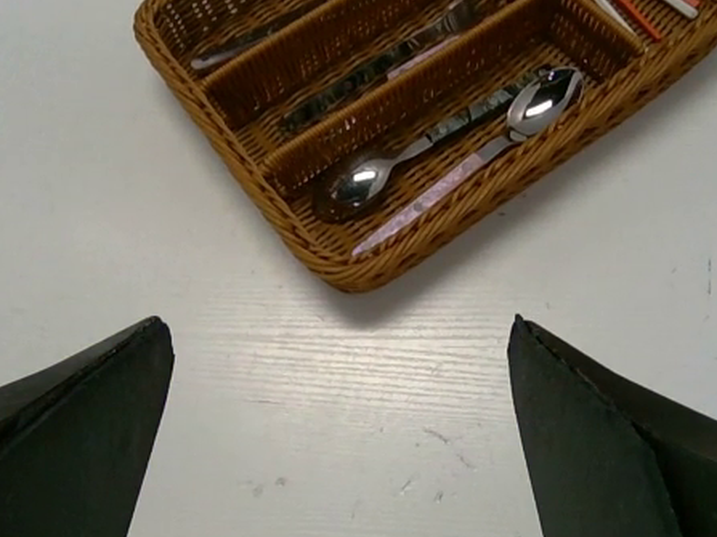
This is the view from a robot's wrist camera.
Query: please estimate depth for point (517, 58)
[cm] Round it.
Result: 49 centimeters
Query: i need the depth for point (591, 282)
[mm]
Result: 421 millimeters
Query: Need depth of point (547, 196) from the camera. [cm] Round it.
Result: 45 centimeters
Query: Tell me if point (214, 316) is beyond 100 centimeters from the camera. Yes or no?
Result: no
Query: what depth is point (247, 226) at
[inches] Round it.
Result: 18 inches
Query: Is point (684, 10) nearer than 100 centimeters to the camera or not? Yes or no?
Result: yes
